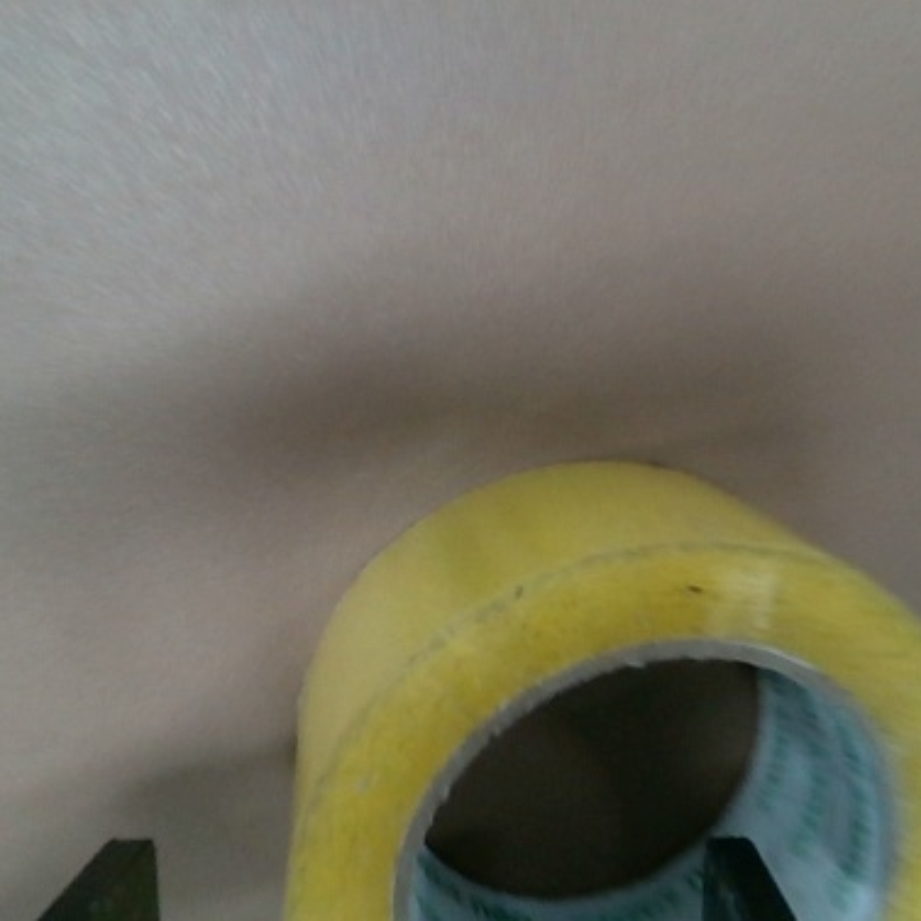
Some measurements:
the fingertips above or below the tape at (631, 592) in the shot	below
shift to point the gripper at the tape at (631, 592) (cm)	right: 2.9; up: 5.4
